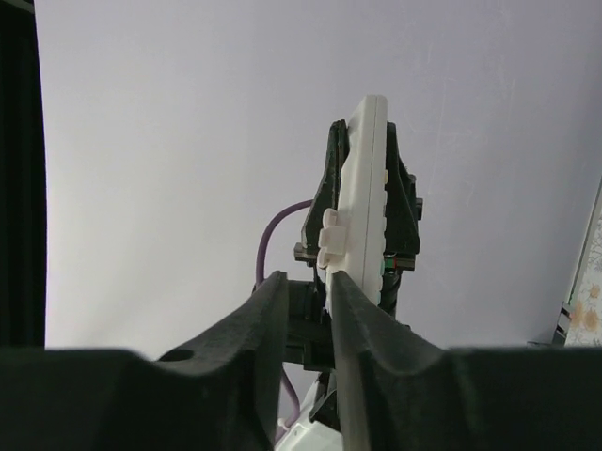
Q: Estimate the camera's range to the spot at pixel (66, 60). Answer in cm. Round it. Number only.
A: 71
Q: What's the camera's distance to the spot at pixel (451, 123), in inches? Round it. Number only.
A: 25
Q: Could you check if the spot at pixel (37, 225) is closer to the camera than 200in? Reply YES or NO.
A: YES
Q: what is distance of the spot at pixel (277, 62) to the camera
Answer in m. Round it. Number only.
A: 0.66
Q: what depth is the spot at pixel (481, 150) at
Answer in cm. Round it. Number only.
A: 64
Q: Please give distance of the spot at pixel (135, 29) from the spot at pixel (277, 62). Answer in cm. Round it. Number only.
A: 25
